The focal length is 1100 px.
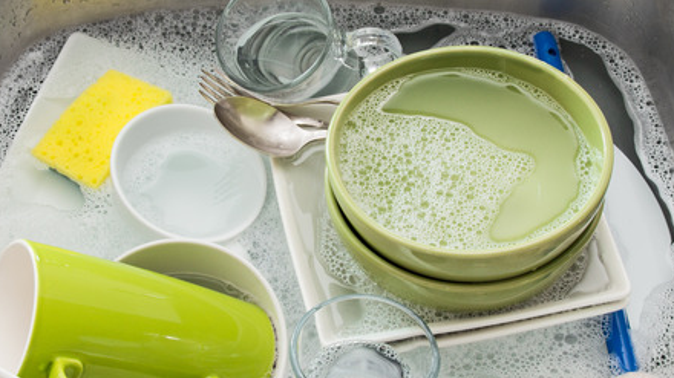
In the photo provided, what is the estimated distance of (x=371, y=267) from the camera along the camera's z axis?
0.71m

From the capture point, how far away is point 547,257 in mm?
681

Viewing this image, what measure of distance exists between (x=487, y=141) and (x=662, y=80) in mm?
240

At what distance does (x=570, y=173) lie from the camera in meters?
0.72

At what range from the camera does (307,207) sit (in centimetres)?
78

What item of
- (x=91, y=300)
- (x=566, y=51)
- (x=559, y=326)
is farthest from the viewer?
(x=566, y=51)

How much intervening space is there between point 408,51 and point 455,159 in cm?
24

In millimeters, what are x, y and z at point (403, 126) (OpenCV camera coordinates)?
(45, -43, 747)

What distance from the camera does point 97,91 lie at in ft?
2.85

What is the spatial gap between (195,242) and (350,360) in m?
0.13

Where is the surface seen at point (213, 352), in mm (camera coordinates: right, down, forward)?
(-78, 104, 695)

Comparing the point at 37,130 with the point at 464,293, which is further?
the point at 37,130

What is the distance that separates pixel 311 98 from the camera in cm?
87

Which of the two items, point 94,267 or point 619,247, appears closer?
point 94,267

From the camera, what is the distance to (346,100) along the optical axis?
724mm

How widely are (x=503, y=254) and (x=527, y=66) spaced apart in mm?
152

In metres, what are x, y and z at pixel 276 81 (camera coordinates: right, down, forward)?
(-0.05, -0.08, 0.86)

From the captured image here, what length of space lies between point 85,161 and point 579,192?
37 cm

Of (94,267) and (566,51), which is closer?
(94,267)

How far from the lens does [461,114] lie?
0.75m

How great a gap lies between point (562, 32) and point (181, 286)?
1.45ft

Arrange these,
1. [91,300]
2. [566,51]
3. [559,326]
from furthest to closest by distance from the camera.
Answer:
[566,51], [559,326], [91,300]

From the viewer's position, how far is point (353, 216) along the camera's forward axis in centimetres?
69
